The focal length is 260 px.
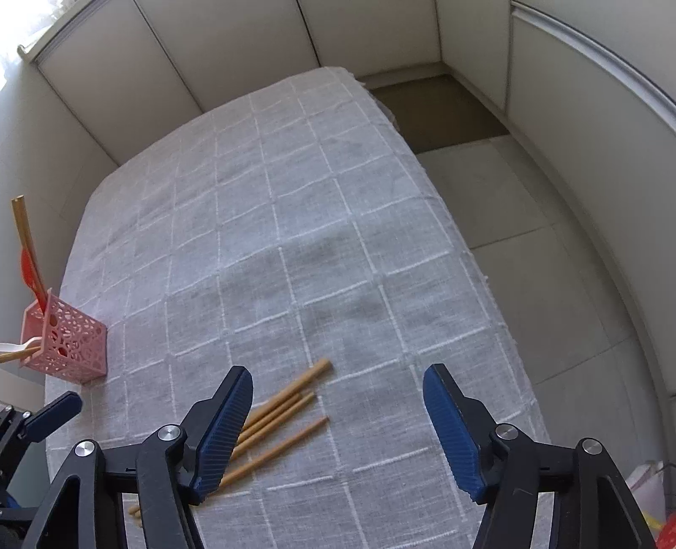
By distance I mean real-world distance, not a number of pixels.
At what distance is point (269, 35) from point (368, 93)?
0.577m

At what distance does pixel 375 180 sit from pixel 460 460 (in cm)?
23.4

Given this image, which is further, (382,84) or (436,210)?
(382,84)

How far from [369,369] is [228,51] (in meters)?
0.909

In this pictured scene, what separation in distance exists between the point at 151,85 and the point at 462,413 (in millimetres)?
1035

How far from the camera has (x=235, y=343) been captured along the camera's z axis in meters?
0.216

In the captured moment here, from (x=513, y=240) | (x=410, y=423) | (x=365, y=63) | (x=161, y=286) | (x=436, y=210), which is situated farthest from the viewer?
(x=365, y=63)

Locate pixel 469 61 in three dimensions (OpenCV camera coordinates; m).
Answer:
(0.338, -0.541, 0.526)

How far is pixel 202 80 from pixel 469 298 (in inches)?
36.78

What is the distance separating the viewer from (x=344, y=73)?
0.383 metres

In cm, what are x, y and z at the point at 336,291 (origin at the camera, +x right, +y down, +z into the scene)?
(0.1, 1.2, 21.4)

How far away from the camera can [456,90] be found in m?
0.761

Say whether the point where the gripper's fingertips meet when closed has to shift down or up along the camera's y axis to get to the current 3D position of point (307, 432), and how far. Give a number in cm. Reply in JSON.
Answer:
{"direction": "down", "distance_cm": 6.9}

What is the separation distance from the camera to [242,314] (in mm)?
226

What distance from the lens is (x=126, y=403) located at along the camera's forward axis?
213 mm

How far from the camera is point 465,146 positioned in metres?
0.645

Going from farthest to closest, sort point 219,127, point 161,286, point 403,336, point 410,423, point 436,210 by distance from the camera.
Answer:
point 219,127, point 161,286, point 436,210, point 403,336, point 410,423

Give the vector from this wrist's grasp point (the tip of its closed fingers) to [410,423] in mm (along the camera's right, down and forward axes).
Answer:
(46, 57, 31)

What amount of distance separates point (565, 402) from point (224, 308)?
55.0 cm

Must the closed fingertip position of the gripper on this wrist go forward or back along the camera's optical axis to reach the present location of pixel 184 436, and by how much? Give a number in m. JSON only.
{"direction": "back", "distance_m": 0.065}

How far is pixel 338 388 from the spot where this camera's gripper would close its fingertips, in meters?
0.066

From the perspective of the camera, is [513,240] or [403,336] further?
[513,240]

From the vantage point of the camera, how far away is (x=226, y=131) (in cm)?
37.7

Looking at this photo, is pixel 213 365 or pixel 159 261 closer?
pixel 213 365

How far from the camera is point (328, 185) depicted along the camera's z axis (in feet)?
0.868

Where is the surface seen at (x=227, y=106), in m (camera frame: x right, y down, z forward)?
(-0.187, -0.291, 0.414)

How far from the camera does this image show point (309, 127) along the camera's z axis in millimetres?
322
